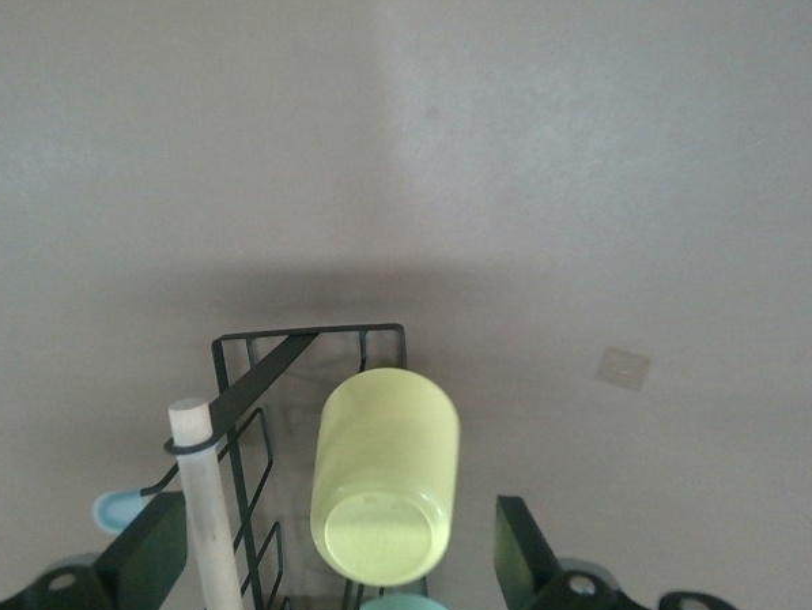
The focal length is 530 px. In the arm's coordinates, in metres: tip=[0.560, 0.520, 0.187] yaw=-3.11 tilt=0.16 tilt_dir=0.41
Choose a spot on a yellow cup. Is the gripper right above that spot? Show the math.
Yellow cup: pixel (386, 448)
Spot straight below the gripper: (360, 467)
Offset right in the image ≈ 0.008 m
Offset up in the image ≈ 0.003 m
Image right, in the arm's axes = (cos(yaw), sin(yaw)) = (cos(-3.11), sin(-3.11)) = (-1.000, -0.032)
Image up, in the arm's axes = (-sin(yaw), cos(yaw)) = (0.032, -1.000)
Move = offset right × image right + offset up × image up = 0.008 × (-1.000, -0.032) + 0.003 × (0.032, -1.000) = (-0.008, -0.003) m
New position = tip + move = (0.560, 0.520) + (-0.008, -0.003) = (0.552, 0.517) m
Distance to move = √((-0.008)² + (-0.003)²) = 0.009 m
Lined up (within 0.02 m)? 0.009 < 0.02, so yes
